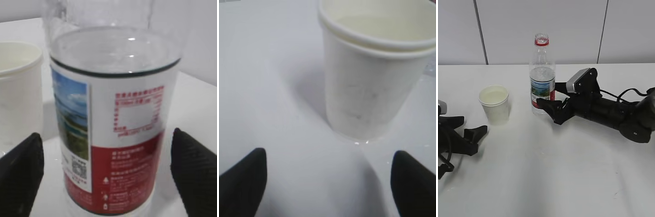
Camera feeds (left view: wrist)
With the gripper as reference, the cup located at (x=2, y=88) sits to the left.
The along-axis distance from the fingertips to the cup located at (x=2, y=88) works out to 8.5 centimeters.
